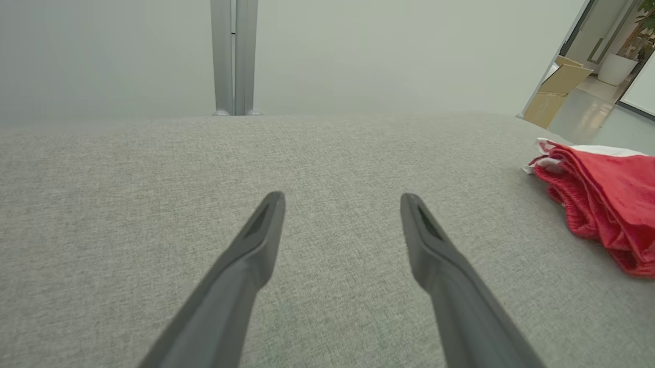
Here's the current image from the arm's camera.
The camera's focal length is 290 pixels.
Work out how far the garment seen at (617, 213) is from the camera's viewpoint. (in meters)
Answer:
About 0.207 meters.
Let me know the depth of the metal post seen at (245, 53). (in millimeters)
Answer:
About 553 millimeters.
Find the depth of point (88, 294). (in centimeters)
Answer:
About 12.8 centimeters.
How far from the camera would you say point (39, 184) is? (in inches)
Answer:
About 6.9 inches.
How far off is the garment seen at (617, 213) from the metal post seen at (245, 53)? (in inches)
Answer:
About 22.9 inches.
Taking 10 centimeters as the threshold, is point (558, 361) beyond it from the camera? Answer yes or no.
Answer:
Yes.
